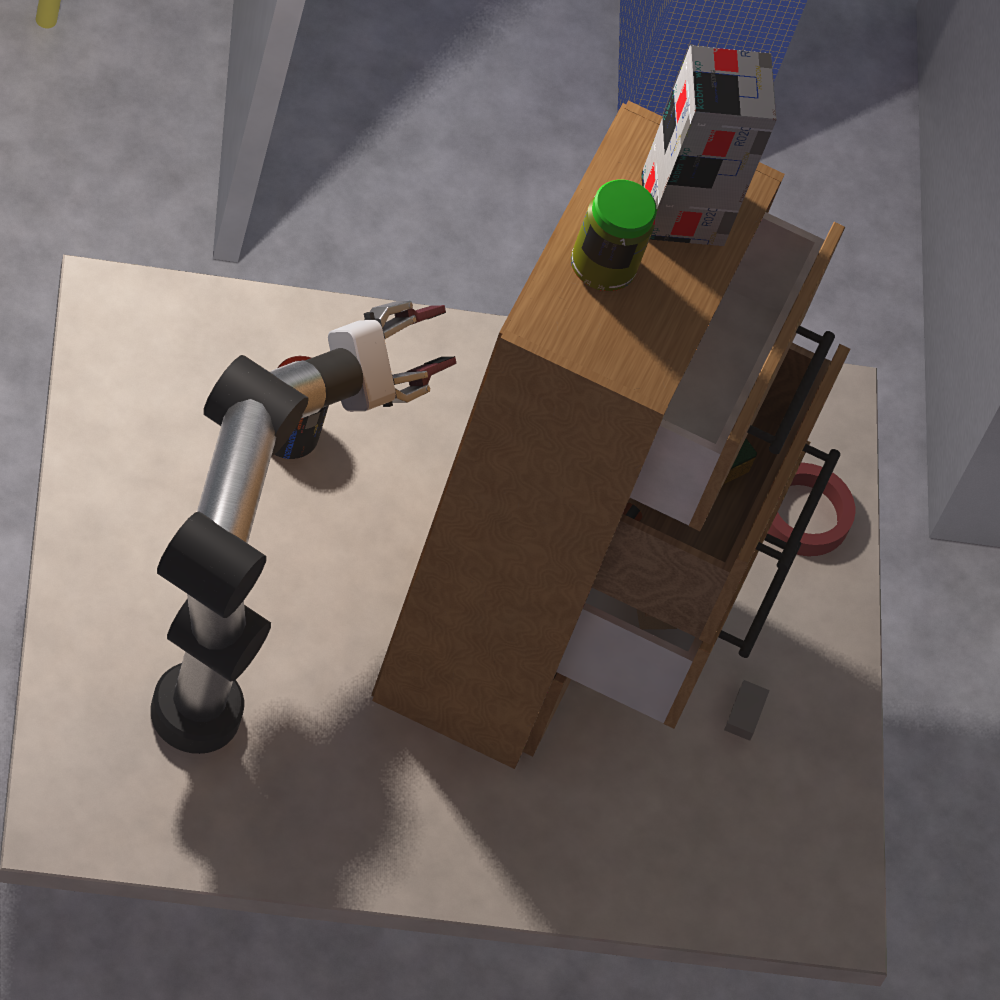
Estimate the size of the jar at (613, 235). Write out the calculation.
Physical span ≈ 10.7 cm
Edges: (593, 287), (634, 182)
Span in the image = sqrt((634 - 593)^2 + (287 - 182)^2) = 113 px
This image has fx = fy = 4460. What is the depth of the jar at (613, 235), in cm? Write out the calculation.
Distance = focal length * physical span / span in the image = 4460 * 10.7 / 113 = 422.3 cm
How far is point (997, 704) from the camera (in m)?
5.554
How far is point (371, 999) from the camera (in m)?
5.170
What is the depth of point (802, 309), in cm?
411.8
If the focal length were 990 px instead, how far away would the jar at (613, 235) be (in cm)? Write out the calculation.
Distance = focal length * physical span / span in the image = 990 * 10.7 / 113 = 93.7 cm
